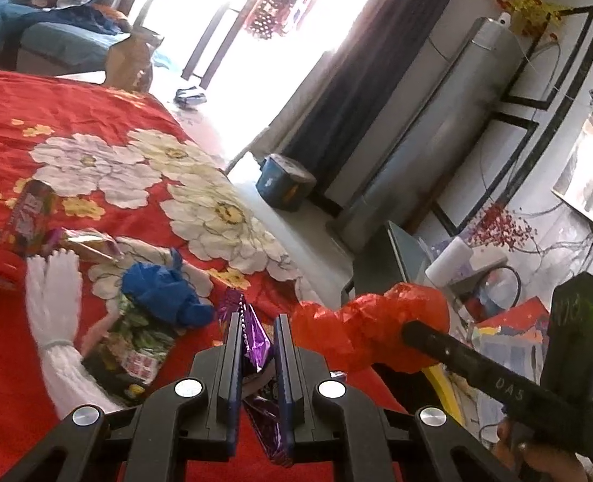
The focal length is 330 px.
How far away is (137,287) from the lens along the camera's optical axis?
0.740ft

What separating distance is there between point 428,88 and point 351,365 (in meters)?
2.199

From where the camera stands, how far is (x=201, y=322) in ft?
0.812

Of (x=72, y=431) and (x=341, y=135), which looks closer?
(x=72, y=431)

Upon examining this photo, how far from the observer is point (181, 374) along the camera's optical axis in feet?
0.698

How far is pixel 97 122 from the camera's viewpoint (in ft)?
1.348

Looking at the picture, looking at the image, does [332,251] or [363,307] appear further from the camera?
[332,251]

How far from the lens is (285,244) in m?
1.744

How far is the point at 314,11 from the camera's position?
241.6 cm

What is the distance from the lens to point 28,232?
0.179 meters

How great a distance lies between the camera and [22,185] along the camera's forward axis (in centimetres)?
23.8

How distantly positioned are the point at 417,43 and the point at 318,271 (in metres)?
1.612

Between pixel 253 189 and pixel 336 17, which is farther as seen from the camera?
pixel 336 17

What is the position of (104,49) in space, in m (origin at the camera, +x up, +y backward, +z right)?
(0.970, -1.247, -0.925)

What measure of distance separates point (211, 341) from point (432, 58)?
2266mm

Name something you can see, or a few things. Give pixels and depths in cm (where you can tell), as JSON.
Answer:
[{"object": "white foam net", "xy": [57, 315]}, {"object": "red candy wrapper", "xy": [30, 218], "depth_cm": 18.5}, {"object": "shiny purple wrapper", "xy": [254, 347], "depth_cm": 11.5}, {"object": "blue crumpled bag", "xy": [165, 293], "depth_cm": 23.1}, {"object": "green snack packet", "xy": [133, 353], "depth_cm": 18.4}]

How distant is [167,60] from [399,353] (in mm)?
2300

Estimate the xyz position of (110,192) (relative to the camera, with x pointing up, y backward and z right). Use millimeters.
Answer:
(53, -314, -199)
